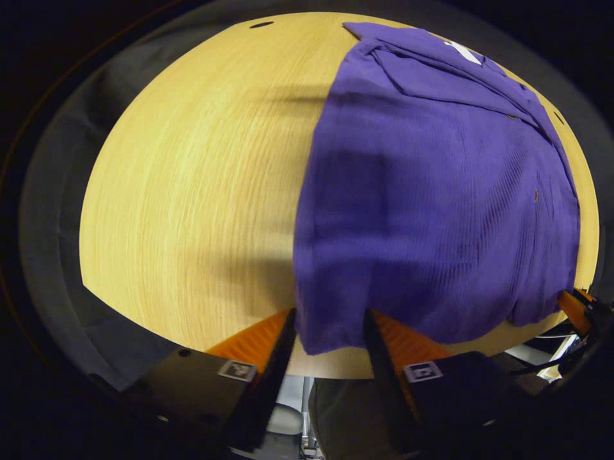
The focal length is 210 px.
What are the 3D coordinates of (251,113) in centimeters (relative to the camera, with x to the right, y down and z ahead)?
(-5.2, -11.7, 15.0)

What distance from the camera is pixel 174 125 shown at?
6.31 inches

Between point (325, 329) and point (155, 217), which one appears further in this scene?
point (155, 217)

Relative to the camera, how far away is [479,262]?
113mm

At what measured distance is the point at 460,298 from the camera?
11.2 centimetres

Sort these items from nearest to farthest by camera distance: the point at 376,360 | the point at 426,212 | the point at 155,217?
the point at 376,360, the point at 426,212, the point at 155,217

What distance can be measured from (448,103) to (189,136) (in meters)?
0.26

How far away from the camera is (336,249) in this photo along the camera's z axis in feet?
0.42

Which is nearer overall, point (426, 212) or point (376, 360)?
point (376, 360)

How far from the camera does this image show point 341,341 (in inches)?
4.87

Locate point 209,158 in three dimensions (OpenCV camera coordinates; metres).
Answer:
(-0.084, -0.068, 0.150)

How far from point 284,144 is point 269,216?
6.4cm

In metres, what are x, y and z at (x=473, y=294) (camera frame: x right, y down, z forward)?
(0.126, 0.056, 0.110)

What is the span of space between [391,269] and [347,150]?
9.9 centimetres

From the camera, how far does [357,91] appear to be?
139 mm

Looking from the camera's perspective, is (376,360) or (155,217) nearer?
(376,360)

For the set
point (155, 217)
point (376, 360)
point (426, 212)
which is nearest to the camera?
point (376, 360)

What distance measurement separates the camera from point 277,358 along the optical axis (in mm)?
76

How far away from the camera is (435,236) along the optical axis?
121 mm

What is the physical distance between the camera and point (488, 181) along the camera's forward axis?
11.7 cm

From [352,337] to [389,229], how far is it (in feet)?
0.29

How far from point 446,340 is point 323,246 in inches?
5.20

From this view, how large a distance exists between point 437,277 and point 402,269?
28mm
